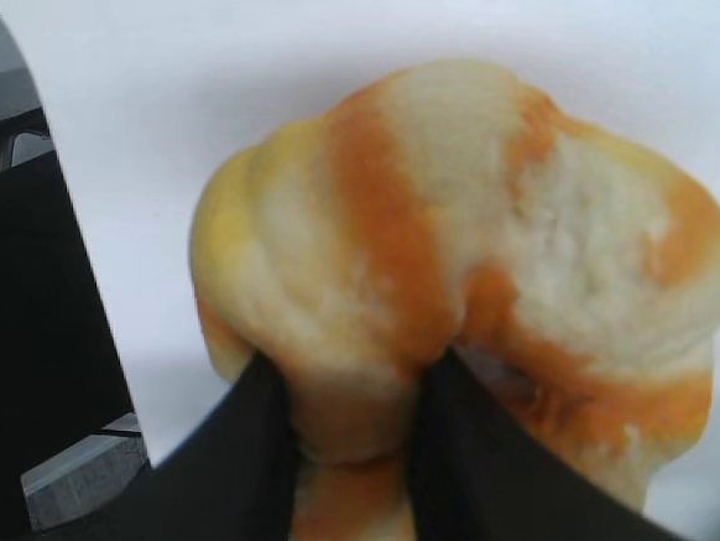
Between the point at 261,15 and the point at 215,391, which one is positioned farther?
the point at 215,391

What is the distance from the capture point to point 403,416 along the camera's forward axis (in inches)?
4.09

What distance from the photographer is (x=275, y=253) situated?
0.091 m

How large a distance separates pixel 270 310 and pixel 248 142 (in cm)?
6.3

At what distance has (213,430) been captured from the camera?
8.4 centimetres

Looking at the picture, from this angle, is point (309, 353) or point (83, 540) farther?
point (309, 353)

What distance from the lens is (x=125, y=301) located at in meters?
0.165

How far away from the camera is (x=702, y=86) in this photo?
4.61 inches

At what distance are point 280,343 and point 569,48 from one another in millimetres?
82

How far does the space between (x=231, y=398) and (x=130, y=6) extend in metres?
0.098

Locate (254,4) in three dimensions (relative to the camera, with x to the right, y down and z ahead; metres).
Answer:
(-0.023, -0.058, 0.132)

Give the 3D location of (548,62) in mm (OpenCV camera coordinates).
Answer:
(38, -42, 122)

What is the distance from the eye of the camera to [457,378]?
9.8 centimetres

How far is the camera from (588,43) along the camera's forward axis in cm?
11.9

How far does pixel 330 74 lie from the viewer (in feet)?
0.435

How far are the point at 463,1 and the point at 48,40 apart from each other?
0.098 m

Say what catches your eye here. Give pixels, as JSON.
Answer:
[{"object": "croissant", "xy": [481, 229]}]

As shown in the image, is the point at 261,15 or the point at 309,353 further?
the point at 261,15
